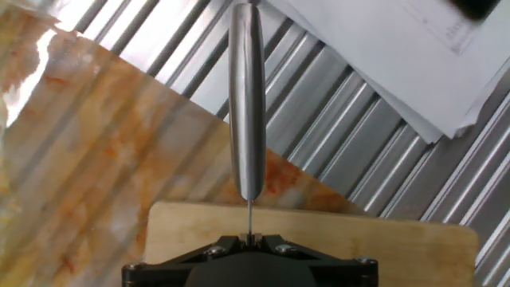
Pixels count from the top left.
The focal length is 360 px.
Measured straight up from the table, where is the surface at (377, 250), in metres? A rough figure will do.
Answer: ~0.02 meters.
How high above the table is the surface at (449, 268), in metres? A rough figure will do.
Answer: ~0.02 meters.
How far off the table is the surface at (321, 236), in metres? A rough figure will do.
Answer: ~0.02 meters.
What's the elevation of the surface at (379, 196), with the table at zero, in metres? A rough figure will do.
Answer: ~0.00 meters.
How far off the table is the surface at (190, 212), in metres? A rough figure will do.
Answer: ~0.02 meters.
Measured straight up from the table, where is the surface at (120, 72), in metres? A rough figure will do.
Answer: ~0.00 meters.
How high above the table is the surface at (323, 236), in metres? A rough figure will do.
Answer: ~0.02 meters.
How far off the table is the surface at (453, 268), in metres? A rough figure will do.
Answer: ~0.02 meters.
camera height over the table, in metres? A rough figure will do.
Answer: ~0.37 meters.
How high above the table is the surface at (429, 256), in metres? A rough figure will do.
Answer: ~0.02 meters.
